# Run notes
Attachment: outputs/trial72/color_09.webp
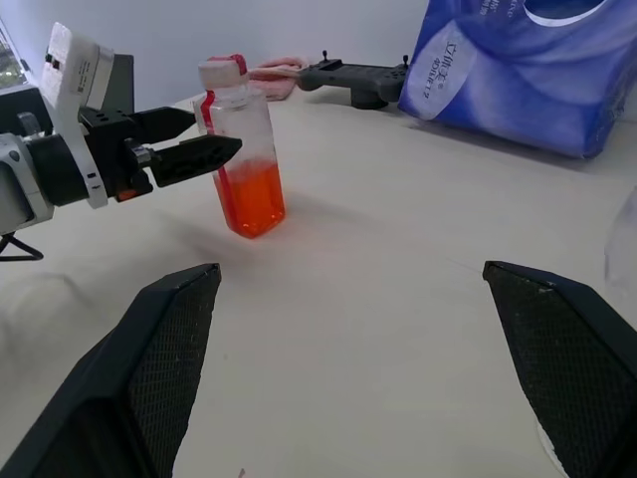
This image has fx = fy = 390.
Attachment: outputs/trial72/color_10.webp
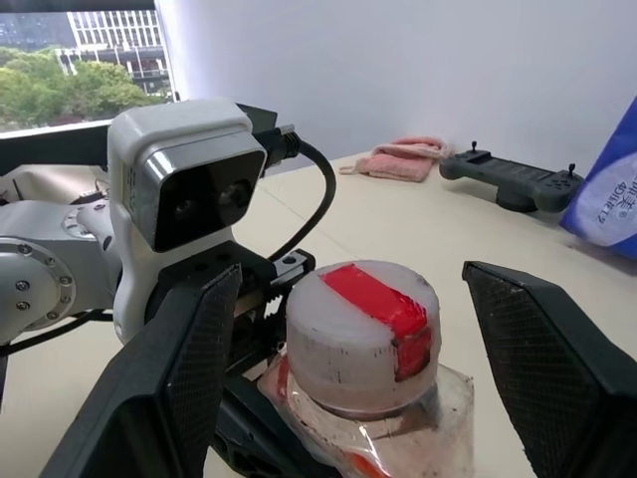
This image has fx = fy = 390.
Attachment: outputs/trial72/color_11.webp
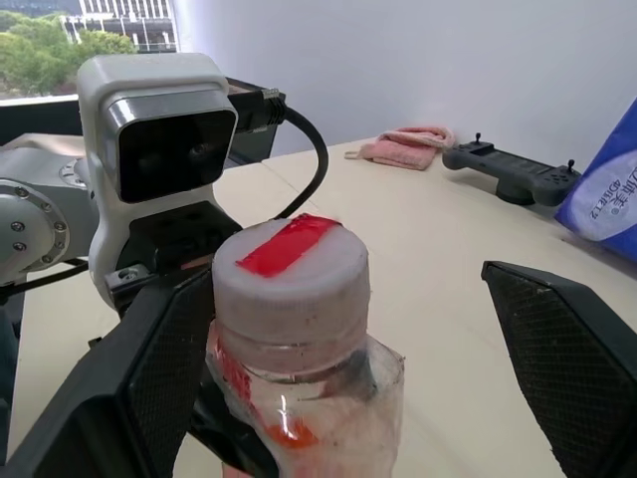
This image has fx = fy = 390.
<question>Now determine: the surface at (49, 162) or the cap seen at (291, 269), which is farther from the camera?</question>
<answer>the surface at (49, 162)</answer>
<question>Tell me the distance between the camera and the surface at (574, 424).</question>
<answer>roughly 0.068 m</answer>
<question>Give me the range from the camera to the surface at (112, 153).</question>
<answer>roughly 0.126 m</answer>
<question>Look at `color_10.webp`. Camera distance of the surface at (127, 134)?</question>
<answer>roughly 0.120 m</answer>
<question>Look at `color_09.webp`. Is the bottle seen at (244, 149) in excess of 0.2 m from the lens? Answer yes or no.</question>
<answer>yes</answer>
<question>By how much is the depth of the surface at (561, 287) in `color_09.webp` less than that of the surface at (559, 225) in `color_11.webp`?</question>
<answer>0.482 m</answer>
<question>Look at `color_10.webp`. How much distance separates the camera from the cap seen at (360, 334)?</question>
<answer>roughly 0.093 m</answer>
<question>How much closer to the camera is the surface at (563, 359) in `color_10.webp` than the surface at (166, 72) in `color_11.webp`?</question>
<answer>0.065 m</answer>
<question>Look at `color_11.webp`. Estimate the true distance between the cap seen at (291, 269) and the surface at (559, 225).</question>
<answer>roughly 0.591 m</answer>
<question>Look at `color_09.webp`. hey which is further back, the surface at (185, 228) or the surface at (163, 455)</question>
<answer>the surface at (185, 228)</answer>
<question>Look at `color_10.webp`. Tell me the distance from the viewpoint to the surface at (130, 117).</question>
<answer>roughly 0.122 m</answer>
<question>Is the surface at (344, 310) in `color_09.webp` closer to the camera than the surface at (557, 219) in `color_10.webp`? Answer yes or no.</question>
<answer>yes</answer>
